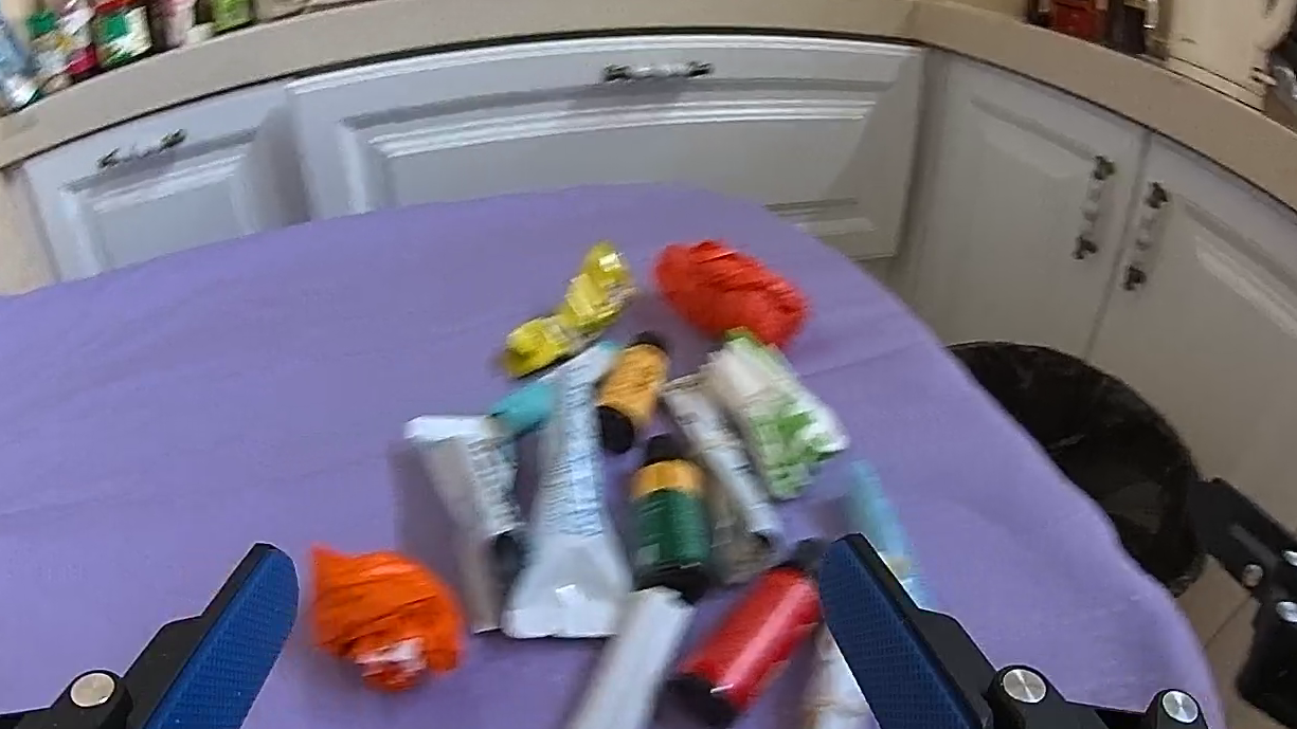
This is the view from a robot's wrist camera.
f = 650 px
If the red crumpled wrapper at pixel column 731, row 290 were nudged slightly to the right from the camera's view, would the red crumpled wrapper at pixel column 731, row 290 and the orange crumpled wrapper at pixel column 386, row 615 end up further apart or closer together?
A: closer together B: further apart
-> B: further apart
From the viewpoint of someone standing in front of the camera but facing away from the lens, on which side, right or left, does the orange crumpled wrapper at pixel column 386, row 615 sit relative to the red crumpled wrapper at pixel column 731, row 290?
A: left B: right
-> A: left
To bring the camera into contact with one of the red bottle at pixel column 746, row 644 or the yellow wrapper at pixel column 572, row 308, which needs more travel?
A: the yellow wrapper B: the red bottle
-> A: the yellow wrapper
